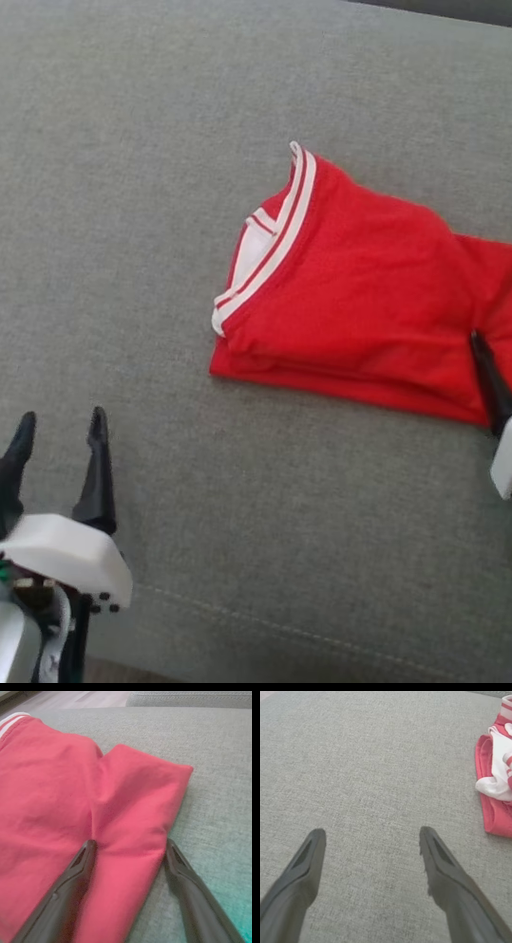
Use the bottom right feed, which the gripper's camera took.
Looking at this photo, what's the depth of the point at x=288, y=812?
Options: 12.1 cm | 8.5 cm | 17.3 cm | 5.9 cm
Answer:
17.3 cm
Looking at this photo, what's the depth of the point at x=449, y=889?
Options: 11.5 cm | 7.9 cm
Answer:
7.9 cm
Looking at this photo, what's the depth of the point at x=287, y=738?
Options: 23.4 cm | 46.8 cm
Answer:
23.4 cm
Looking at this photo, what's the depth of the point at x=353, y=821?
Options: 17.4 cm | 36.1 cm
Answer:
17.4 cm
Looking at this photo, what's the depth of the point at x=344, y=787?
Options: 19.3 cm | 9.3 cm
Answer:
19.3 cm
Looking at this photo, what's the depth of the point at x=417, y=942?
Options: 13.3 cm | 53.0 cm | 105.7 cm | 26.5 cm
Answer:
13.3 cm
